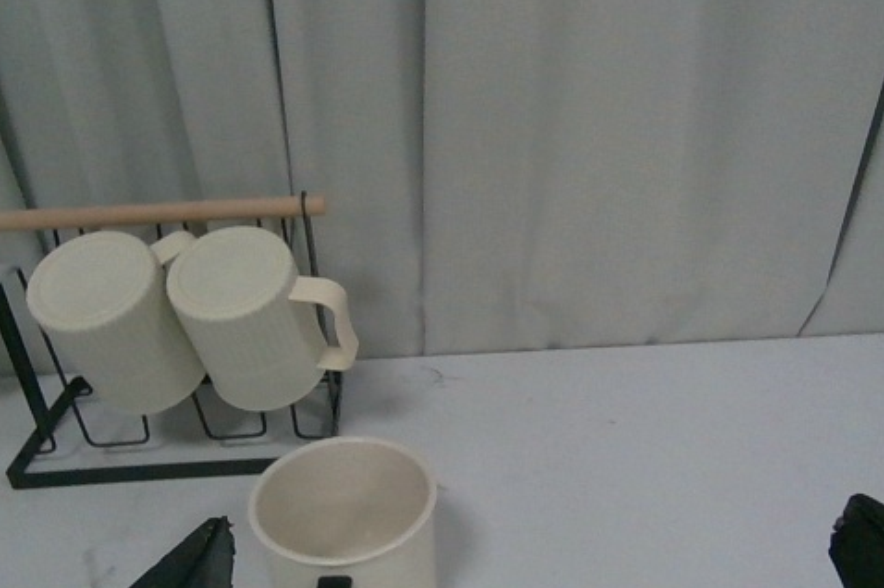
### Would moving the gripper 100 millimetres in its pointing direction leave it still before the cup at column 339, row 513?
Yes.

### Which direction and how far sideways to align the fingertips with the cup at column 339, row 513 in mm?
Left by 71 millimetres.

